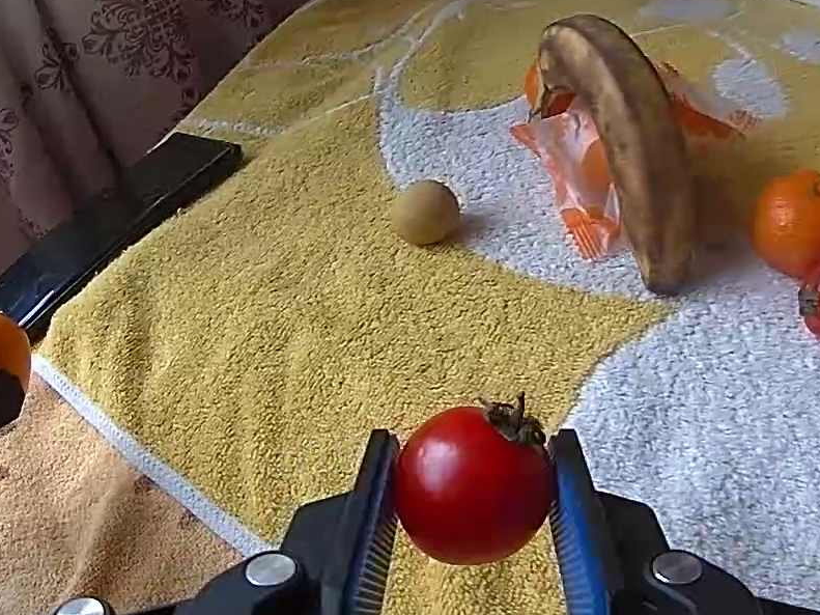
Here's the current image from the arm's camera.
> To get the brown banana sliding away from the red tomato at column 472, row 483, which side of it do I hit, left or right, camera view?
Left
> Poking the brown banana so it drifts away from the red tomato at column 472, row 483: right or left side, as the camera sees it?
Left
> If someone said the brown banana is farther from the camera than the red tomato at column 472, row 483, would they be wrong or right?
Right
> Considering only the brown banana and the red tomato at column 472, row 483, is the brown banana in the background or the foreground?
The background
